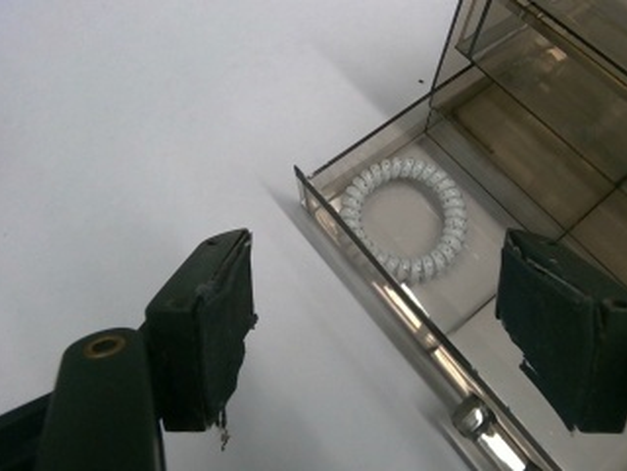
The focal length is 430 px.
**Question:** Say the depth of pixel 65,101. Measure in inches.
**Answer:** 8.2 in.

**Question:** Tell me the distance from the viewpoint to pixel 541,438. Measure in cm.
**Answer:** 14.5 cm.

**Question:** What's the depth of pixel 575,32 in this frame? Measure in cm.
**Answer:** 12.5 cm.

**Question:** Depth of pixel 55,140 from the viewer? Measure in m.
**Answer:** 0.199 m.

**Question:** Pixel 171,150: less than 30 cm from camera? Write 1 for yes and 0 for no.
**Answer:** 1

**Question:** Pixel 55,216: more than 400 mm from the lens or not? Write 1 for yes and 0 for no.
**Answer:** 0

